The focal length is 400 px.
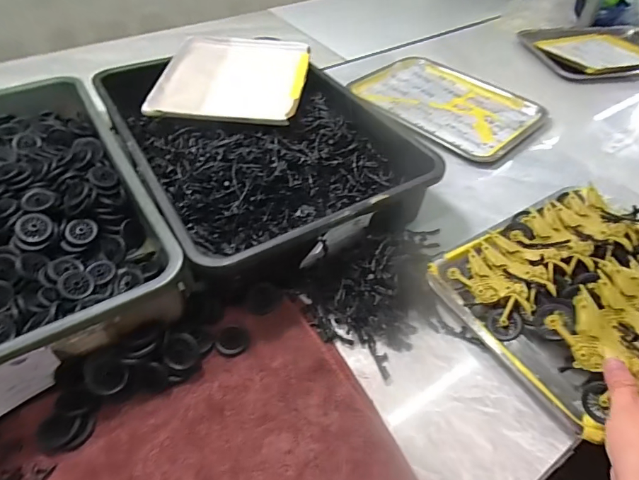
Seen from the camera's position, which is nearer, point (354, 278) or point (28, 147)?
point (354, 278)

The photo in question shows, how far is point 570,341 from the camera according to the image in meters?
0.418

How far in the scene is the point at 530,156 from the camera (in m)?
0.737

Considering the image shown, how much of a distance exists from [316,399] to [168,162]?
414 mm

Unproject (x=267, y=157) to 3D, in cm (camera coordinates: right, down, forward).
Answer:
(-7.8, -12.5, 61.2)

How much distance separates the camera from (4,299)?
454mm

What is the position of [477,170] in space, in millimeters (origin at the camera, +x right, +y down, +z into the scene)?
(278, -122, 715)

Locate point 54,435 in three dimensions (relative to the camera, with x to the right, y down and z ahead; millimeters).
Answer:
(-251, 185, 382)

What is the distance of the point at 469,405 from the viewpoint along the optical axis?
0.429m

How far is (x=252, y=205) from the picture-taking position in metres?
0.567

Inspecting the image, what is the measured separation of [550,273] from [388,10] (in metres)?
1.330

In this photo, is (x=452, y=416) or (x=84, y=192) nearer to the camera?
(x=452, y=416)

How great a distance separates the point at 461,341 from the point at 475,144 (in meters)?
0.429

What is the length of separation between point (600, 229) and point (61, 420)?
0.659 meters

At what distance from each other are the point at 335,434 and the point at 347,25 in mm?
1407

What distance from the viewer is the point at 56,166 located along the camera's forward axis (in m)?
0.562

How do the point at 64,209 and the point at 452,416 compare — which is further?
the point at 64,209

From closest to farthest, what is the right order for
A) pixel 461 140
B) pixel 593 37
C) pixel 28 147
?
pixel 28 147, pixel 461 140, pixel 593 37

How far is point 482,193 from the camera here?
0.676 m

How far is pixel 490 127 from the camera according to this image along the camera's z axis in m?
0.802

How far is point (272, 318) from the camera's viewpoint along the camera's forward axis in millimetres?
478

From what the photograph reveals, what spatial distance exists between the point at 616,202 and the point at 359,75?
1.907 ft

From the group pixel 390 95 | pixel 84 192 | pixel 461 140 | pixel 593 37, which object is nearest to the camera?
pixel 84 192
